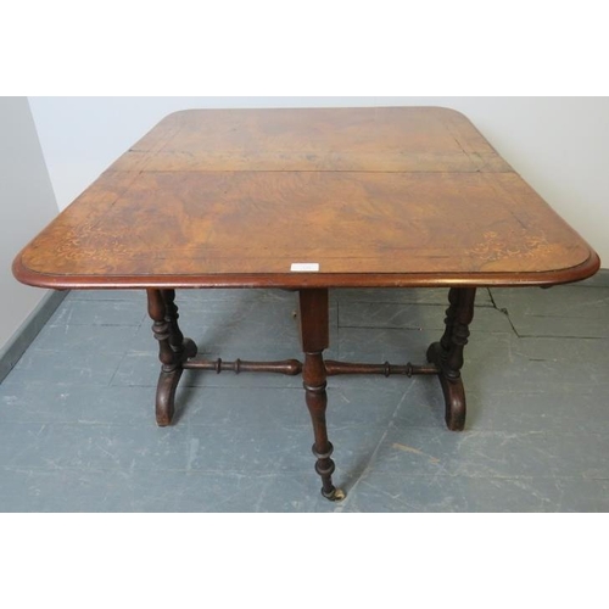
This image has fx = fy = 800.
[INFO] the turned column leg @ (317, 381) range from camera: 169 cm
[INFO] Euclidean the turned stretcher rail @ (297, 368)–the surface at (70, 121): 100 cm
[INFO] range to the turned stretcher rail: 204 cm
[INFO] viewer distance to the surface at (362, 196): 164 cm
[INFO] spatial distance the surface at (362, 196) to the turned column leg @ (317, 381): 40 cm
